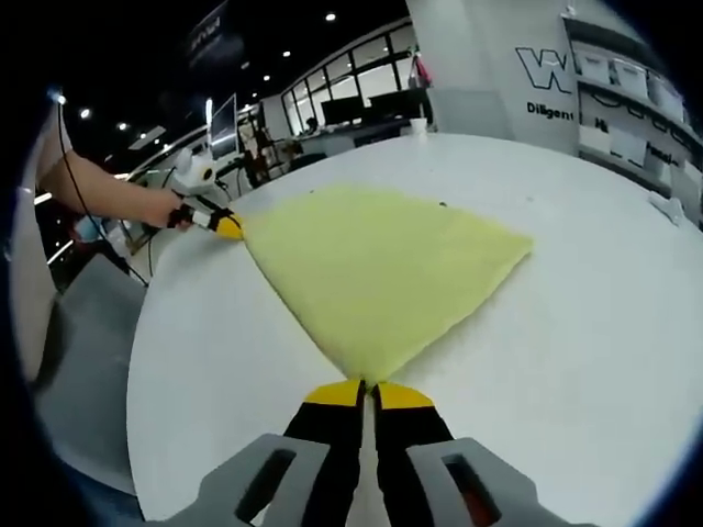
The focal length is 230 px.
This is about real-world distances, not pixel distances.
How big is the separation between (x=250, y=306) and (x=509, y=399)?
229 mm

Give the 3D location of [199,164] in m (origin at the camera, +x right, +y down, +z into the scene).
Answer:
(-0.279, -0.189, 0.286)

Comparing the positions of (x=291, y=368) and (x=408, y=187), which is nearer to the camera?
(x=291, y=368)

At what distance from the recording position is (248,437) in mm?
110

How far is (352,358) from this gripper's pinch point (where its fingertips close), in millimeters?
24

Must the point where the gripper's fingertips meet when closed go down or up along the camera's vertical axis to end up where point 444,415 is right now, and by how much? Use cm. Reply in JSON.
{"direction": "down", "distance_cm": 2.1}

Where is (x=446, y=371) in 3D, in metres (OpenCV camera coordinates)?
(0.049, 0.058, 0.126)

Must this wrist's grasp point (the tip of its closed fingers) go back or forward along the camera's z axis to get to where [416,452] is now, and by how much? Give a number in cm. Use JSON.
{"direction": "back", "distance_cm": 7.6}

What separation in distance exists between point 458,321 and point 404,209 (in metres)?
0.182

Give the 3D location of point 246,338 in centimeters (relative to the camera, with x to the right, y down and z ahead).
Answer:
(-10.3, 5.5, 17.9)

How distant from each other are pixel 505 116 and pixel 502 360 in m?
1.341

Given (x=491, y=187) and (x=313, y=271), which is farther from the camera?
(x=491, y=187)

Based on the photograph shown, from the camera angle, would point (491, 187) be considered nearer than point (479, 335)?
No

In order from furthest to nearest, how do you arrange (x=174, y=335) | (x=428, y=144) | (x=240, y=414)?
1. (x=428, y=144)
2. (x=174, y=335)
3. (x=240, y=414)

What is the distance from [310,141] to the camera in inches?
95.87

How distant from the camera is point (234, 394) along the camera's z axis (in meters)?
0.138

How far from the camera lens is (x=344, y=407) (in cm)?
7.9

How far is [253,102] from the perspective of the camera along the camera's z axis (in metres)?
4.221

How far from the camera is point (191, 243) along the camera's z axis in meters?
0.448

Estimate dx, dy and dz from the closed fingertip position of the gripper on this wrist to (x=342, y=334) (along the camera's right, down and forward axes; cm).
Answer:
(-2.7, -1.4, 3.1)

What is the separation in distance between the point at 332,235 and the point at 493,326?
20.2cm

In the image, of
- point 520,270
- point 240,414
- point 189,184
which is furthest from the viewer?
point 189,184

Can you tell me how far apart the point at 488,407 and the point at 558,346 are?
6.8cm

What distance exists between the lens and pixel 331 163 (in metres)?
0.676

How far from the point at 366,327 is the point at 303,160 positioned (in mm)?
2875

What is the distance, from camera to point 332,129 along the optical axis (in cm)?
228.8

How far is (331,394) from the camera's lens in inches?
3.45
